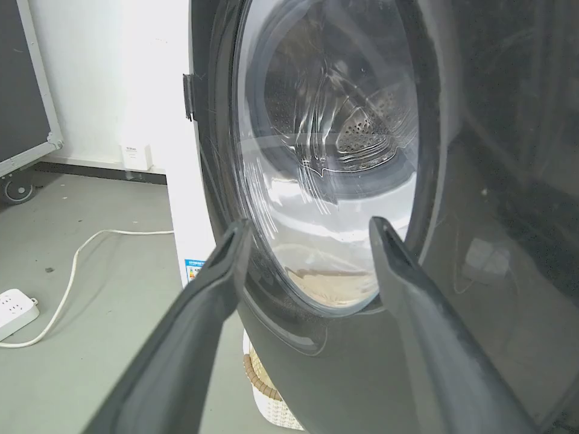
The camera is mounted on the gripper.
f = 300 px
For this image, determine the depth of the point at x=15, y=338. (in centimetres) No need to be exact. Answer in a sentence.
In camera coordinates, the point at x=15, y=338 has a depth of 62 cm.

I need to know which is nearer the camera, the point at x=234, y=380 or the point at x=6, y=88. Answer in a sentence.
Between the point at x=6, y=88 and the point at x=234, y=380, the nearer to the camera turns out to be the point at x=234, y=380.

Tell me how far into the scene the point at x=42, y=211 sits, measured from the camera. (in centimetres) No need to be exact. Answer in a sentence.
The estimated depth of the point at x=42, y=211 from the camera is 99 cm.

how far away is the point at x=123, y=145 from the camera in this shot
(in centimetres) No need to be exact. Answer in a sentence.
From the viewpoint of this photo, the point at x=123, y=145 is 109 cm away.

What depth would a depth sensor at the camera report for the point at x=71, y=362, in centimetres? No need to be exact. Answer in a sentence.
Looking through the camera, the point at x=71, y=362 is about 58 cm away.

